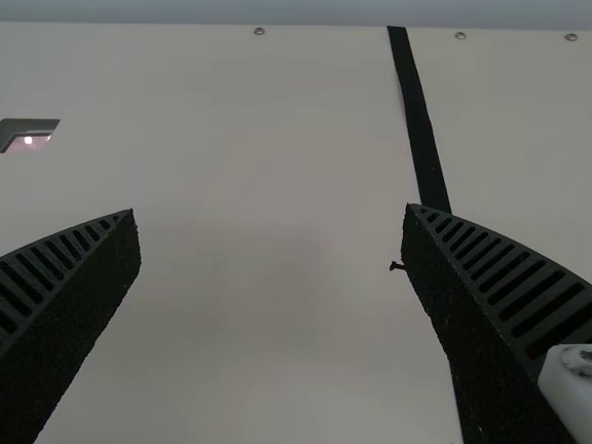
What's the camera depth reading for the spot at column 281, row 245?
around 320 mm
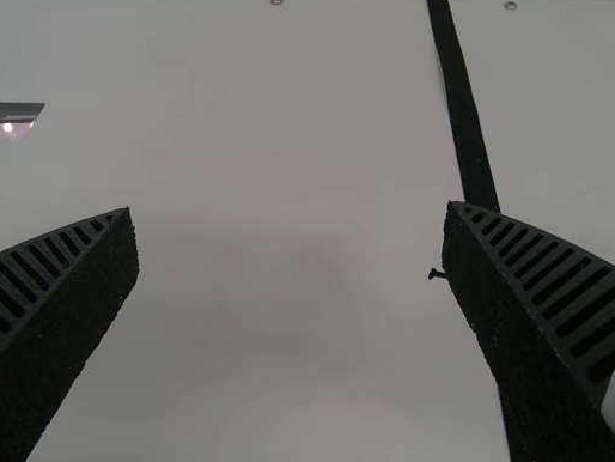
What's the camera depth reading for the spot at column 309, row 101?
around 413 mm
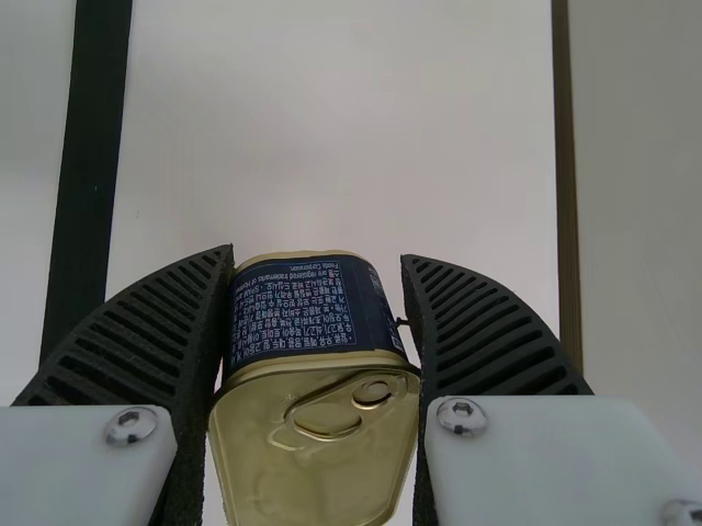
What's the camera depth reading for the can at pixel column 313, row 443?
around 100 mm
